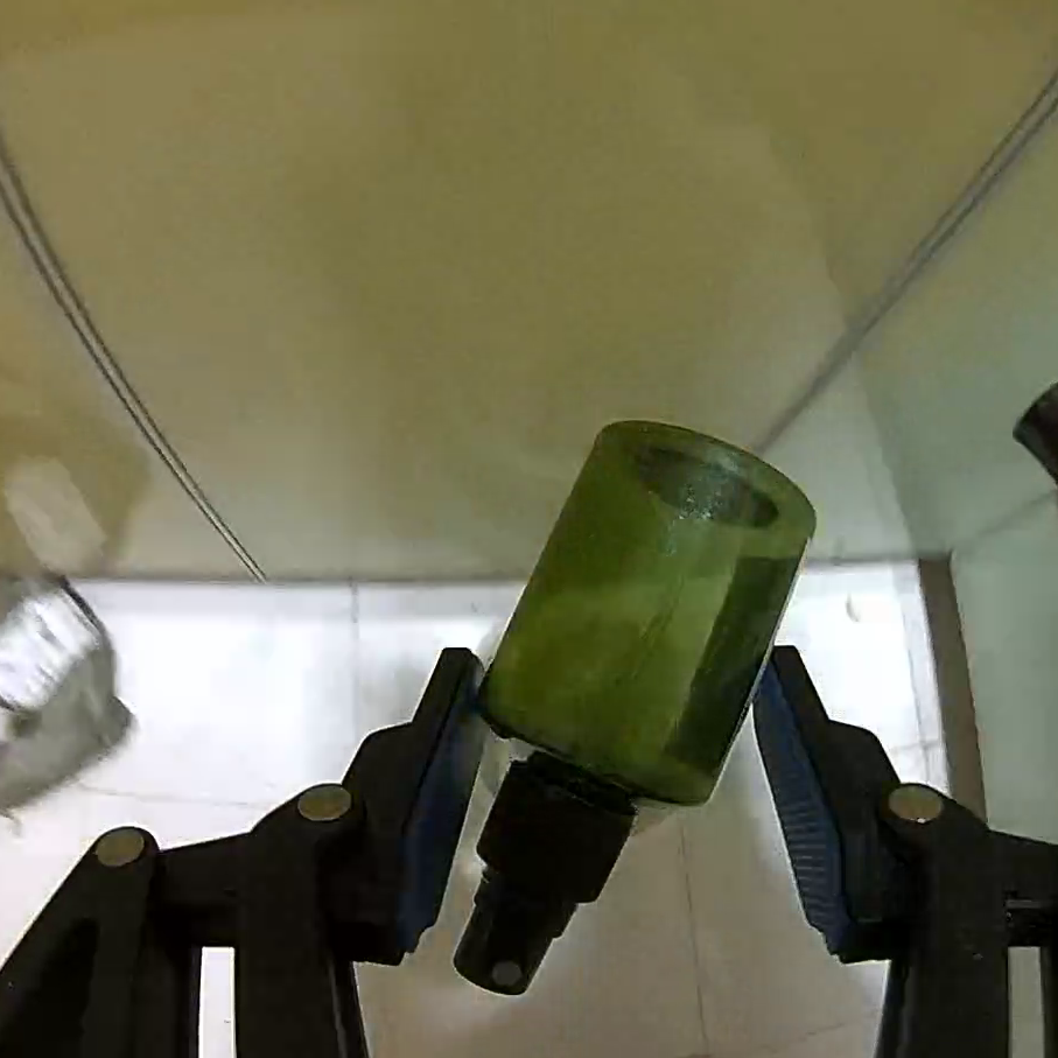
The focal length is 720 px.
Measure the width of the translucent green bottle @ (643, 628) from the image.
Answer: about 3.7cm
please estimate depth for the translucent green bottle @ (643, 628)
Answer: about 9.7cm
